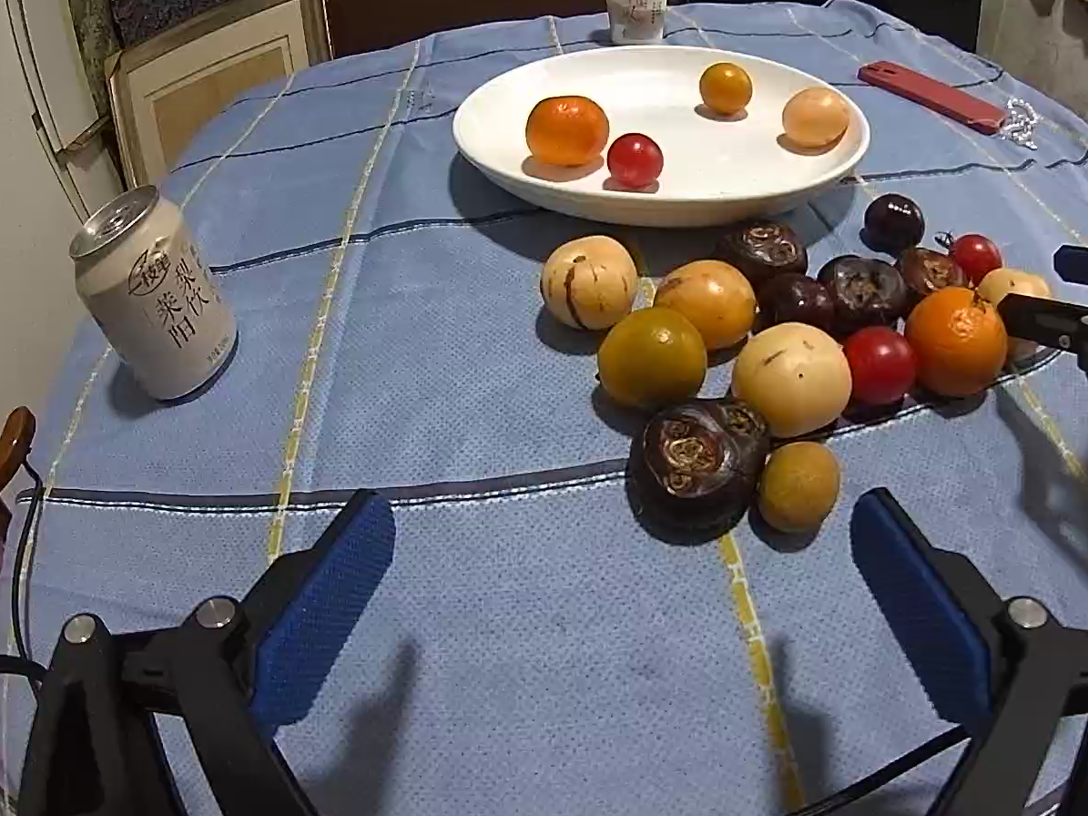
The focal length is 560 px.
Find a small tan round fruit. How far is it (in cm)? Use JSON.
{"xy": [591, 276], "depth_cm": 21.3}
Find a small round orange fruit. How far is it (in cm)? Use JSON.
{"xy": [565, 127], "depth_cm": 28.9}
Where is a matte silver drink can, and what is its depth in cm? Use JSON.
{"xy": [146, 284], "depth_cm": 17.2}
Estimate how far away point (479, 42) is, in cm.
55.5
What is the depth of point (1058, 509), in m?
0.163
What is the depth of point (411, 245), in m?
0.285
